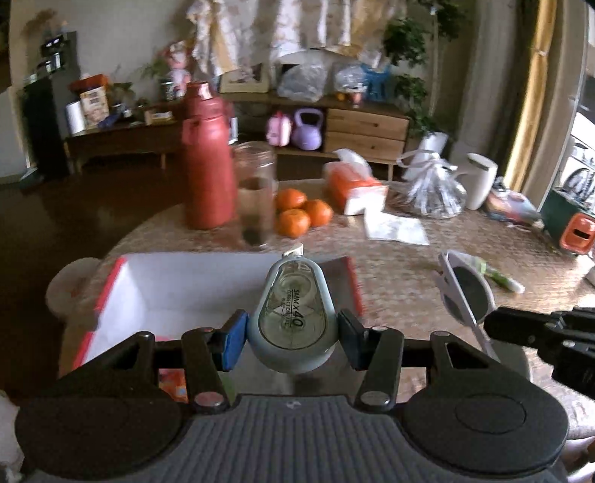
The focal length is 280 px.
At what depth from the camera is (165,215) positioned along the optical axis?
1.808 feet

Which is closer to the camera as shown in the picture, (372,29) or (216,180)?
(216,180)

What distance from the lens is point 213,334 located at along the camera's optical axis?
0.098 m

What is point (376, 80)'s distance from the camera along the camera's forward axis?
1.627m

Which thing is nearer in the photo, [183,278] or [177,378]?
[177,378]

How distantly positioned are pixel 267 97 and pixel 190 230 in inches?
53.72

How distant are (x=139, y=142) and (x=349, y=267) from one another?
1.901 metres

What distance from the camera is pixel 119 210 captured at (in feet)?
4.686

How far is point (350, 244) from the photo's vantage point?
51.4 cm

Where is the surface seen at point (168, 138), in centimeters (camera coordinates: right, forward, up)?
(-84.6, 165.5, 68.9)

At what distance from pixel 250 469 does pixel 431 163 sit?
2.176ft

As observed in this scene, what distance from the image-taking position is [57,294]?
688mm

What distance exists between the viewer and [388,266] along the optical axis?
473mm

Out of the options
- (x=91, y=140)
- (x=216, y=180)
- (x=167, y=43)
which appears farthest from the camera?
(x=91, y=140)

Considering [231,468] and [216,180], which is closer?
[231,468]

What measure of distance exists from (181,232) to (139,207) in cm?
117.9

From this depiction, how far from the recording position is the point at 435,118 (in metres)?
1.610

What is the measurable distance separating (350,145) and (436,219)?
3.790 ft

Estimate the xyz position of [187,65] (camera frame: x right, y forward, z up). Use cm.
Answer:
(-73.2, 154.6, 119.9)

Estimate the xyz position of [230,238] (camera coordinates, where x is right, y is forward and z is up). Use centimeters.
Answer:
(-12.1, 50.4, 0.6)

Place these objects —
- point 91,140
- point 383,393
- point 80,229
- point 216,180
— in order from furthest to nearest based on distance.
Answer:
point 91,140 > point 80,229 > point 216,180 > point 383,393

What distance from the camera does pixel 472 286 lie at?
0.161 meters

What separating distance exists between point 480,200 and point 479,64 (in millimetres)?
1302
